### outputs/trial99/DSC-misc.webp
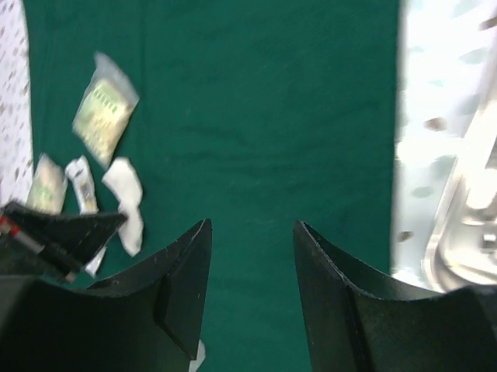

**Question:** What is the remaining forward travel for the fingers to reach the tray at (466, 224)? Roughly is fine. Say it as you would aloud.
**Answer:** three centimetres

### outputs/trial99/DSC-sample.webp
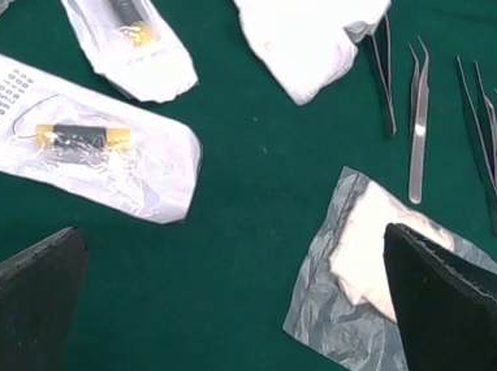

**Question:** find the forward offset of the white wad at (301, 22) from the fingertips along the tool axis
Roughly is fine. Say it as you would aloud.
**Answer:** eighteen centimetres

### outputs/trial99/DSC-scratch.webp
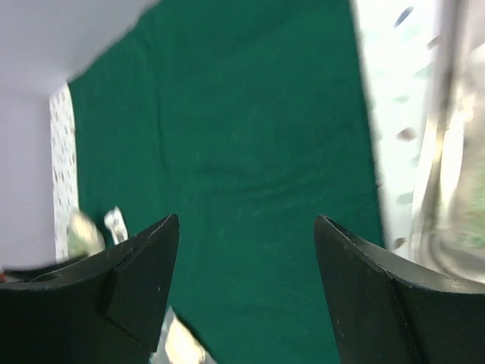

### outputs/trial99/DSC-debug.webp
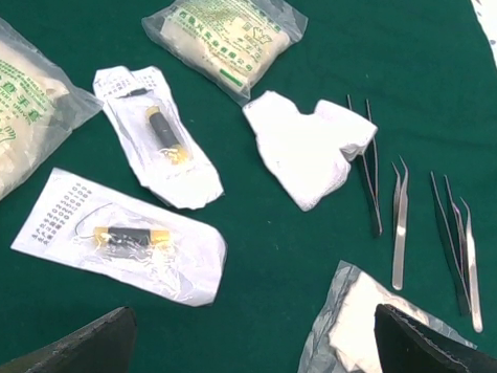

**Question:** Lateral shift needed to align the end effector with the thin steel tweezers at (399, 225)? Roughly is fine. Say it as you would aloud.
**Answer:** eleven centimetres to the right

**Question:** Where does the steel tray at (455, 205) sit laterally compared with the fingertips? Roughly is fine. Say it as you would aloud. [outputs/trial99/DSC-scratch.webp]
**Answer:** fifteen centimetres to the right

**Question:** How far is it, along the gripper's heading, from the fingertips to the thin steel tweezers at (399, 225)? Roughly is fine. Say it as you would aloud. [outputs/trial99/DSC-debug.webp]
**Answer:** fifteen centimetres

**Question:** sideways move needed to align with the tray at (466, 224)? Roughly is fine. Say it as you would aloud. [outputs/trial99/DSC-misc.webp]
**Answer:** fifteen centimetres to the right

